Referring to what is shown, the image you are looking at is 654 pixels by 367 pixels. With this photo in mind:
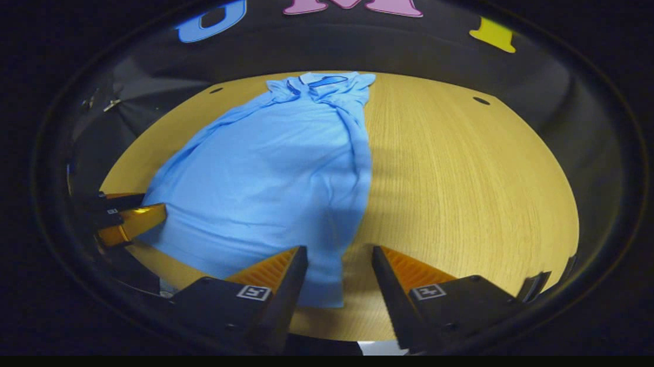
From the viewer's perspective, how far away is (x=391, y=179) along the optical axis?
18.0 centimetres

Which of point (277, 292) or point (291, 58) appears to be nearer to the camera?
point (277, 292)

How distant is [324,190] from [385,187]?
6.2 centimetres

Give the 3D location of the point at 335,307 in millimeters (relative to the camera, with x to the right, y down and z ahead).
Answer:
(5, 116, 109)

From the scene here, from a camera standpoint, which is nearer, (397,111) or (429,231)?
(429,231)

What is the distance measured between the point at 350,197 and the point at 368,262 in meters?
0.07

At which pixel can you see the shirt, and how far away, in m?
[266,178], 0.198 m

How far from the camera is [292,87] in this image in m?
0.36

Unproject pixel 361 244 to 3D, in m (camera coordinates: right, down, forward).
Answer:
(0.029, 0.059, 0.143)

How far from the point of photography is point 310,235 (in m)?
0.15

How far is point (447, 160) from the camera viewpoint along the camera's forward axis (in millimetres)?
189

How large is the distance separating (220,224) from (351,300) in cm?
15.7

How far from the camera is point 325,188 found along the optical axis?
0.18m

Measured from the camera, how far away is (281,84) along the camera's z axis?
399 mm

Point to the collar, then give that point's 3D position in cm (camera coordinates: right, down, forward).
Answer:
(323, 80), at (-1.3, -25.8, 32.8)

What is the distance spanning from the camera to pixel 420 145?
0.682 ft

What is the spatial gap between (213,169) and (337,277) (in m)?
0.22

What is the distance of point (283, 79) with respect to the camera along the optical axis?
1.413 ft

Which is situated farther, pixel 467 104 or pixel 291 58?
pixel 291 58
